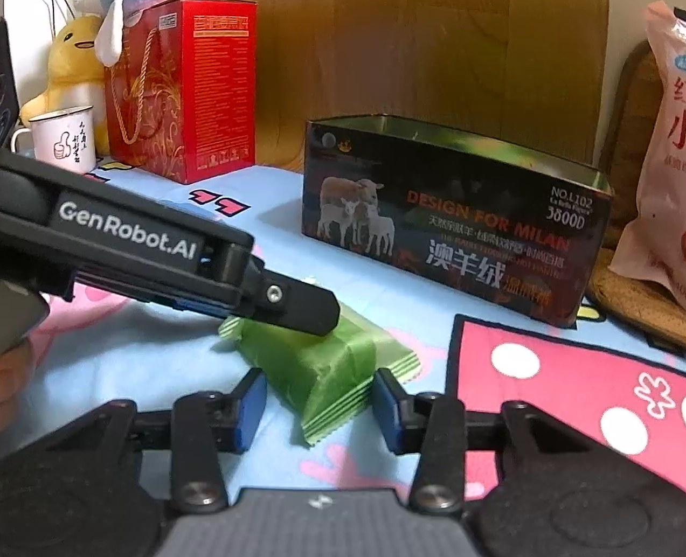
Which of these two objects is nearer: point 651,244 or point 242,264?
point 242,264

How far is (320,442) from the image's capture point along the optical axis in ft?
0.460

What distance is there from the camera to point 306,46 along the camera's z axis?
0.381m

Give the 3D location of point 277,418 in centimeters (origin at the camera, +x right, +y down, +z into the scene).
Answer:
(-2.4, 5.3, 14.4)

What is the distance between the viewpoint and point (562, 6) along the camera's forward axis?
237mm

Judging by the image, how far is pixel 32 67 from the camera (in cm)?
52.4

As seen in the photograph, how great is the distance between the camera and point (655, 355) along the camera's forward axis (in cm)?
18.5

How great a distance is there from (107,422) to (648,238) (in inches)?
13.66

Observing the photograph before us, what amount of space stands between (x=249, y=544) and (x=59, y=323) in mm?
198

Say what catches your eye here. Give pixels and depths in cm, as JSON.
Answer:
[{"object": "tin", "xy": [457, 223], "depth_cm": 22.1}, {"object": "green snack", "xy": [322, 363], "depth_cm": 13.5}]

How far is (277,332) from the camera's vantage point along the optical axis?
0.505 feet

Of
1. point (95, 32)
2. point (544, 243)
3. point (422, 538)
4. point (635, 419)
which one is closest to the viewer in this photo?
point (422, 538)

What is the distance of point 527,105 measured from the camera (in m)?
0.310

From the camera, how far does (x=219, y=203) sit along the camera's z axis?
327 millimetres

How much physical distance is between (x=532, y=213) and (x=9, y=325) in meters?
0.233

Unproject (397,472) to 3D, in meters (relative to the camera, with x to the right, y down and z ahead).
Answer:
(0.020, 0.069, 0.130)

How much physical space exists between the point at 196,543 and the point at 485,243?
20.8cm

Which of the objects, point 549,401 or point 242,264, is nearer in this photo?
point 242,264
